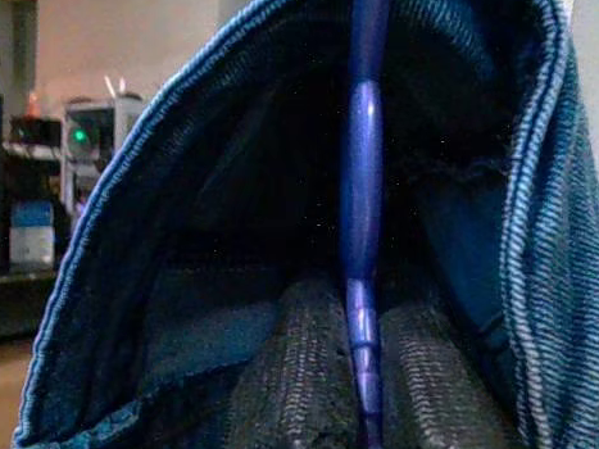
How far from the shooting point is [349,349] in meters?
0.067

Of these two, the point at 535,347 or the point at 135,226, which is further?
the point at 135,226

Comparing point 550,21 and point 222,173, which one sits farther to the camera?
point 222,173

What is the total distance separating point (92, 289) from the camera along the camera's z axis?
94mm

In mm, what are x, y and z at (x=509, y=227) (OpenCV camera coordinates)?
(28, 0, 67)

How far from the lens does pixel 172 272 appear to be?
0.106m

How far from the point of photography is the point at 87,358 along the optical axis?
98 millimetres

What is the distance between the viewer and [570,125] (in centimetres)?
6.7

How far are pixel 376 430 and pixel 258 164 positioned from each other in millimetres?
55

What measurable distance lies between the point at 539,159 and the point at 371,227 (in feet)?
0.084

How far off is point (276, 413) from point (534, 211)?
0.137 feet

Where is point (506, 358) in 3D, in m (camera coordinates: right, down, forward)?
(0.028, 0.018, 0.069)

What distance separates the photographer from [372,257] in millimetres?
80

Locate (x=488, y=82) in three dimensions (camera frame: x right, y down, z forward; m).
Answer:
(0.029, -0.022, 0.080)

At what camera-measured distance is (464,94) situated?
0.084m

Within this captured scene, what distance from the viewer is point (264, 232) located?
11.0 cm

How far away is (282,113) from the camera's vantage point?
0.094 m

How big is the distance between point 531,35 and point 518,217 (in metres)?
0.025

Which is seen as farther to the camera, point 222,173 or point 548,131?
point 222,173

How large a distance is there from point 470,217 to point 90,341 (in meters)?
0.073
